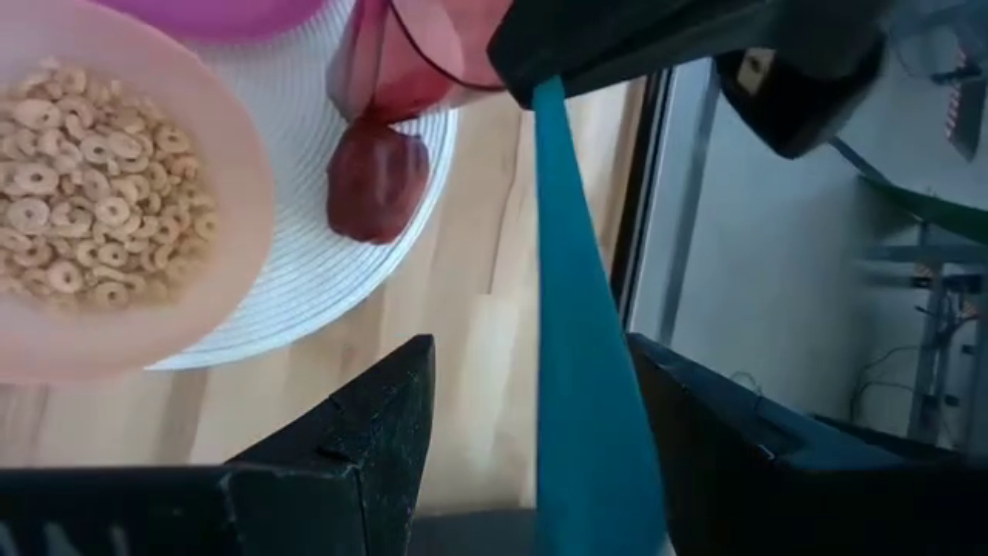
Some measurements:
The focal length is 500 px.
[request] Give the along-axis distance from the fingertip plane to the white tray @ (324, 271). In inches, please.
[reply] 8.8 in
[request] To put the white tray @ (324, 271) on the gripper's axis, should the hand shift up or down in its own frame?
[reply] Down
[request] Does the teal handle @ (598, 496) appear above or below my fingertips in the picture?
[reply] Below
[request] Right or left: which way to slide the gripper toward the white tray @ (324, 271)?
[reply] Left
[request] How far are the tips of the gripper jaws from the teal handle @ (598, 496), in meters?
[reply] 0.036 m
